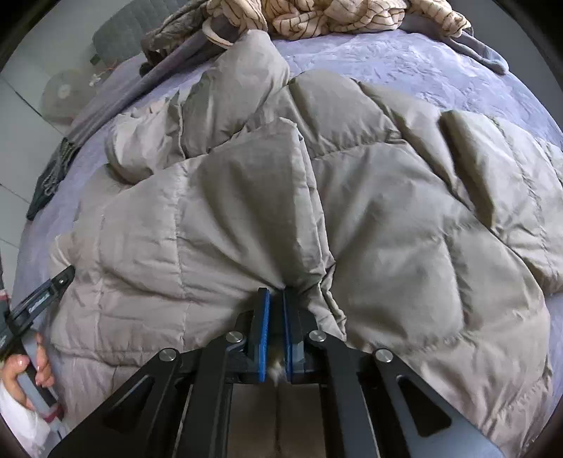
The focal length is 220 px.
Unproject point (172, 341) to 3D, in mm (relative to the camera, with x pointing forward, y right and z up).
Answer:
(104, -59, -58)

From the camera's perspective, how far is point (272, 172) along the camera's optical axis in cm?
11.0

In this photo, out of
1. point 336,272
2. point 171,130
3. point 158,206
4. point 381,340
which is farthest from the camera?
point 171,130

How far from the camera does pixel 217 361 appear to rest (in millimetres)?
62

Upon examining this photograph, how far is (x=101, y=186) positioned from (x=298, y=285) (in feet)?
0.712

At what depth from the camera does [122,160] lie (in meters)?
0.153

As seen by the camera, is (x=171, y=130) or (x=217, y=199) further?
(x=171, y=130)

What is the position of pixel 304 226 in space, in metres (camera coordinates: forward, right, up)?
(0.102, 0.013, 0.006)

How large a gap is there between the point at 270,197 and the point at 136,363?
0.132 meters

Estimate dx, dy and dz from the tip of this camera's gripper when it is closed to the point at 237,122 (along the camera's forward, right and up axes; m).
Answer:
(0.022, -0.031, 0.128)

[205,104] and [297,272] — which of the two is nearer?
[297,272]

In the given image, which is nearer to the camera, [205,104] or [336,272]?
[336,272]

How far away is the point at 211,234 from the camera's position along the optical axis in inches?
4.72

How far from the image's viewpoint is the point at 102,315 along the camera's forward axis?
0.120 m

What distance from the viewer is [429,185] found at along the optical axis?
9.4 cm

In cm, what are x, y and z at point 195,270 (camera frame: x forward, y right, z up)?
(11.7, -4.6, -1.7)

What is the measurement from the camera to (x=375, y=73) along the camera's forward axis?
17.6cm

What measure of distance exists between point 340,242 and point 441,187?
68 mm

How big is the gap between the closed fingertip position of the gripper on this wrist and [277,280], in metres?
0.024

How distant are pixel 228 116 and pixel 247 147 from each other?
2.15 inches

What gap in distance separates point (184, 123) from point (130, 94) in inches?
16.01

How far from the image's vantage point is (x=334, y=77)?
13.0cm

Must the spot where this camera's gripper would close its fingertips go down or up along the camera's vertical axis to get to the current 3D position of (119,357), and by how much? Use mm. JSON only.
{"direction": "down", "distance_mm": 43}

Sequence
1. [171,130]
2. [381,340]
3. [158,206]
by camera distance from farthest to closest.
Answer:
[171,130] → [158,206] → [381,340]

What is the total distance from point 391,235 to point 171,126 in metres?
0.193

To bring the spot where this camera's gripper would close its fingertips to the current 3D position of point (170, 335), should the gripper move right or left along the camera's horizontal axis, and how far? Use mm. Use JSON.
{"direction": "left", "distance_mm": 62}

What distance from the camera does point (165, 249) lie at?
4.76 inches
